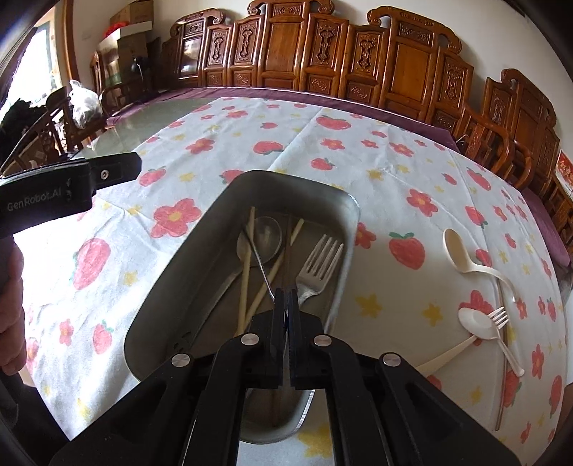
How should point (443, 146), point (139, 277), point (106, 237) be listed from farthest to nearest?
point (443, 146), point (106, 237), point (139, 277)

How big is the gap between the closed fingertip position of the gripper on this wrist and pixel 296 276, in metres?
0.07

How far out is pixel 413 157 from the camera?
363mm

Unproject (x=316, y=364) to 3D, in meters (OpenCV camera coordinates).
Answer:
(0.011, 0.044, 0.071)

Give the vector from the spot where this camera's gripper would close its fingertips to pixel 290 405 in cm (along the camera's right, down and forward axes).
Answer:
(0.3, 8.6, 0.3)

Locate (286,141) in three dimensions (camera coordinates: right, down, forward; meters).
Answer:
(0.002, -0.177, 0.363)

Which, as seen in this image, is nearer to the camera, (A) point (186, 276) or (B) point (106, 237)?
(A) point (186, 276)

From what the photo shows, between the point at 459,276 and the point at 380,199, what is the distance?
0.480ft

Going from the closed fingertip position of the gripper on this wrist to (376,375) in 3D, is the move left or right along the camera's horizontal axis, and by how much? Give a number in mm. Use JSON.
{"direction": "right", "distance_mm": 31}

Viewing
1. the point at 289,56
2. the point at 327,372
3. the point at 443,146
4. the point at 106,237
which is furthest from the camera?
the point at 289,56

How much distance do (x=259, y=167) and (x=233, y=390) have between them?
0.30 meters

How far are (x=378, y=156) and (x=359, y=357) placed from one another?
36.6 cm

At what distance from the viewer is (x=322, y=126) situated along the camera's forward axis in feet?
1.36

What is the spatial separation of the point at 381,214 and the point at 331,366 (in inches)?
9.13

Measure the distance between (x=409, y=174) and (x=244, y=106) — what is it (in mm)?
439

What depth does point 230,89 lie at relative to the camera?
3.357ft

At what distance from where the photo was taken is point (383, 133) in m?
0.42

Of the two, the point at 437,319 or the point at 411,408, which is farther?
the point at 437,319

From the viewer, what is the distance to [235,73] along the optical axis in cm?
105.4

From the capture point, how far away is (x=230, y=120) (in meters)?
0.43

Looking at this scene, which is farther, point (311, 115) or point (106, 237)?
point (311, 115)

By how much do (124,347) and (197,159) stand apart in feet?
1.00

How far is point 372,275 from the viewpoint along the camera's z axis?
203mm

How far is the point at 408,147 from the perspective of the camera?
1.284 feet

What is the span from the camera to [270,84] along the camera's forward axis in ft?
3.41

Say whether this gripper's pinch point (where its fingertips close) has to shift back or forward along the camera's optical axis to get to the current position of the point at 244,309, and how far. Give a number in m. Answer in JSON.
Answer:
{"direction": "forward", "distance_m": 0.048}

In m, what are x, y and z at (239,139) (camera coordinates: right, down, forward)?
(-0.084, -0.185, 0.366)
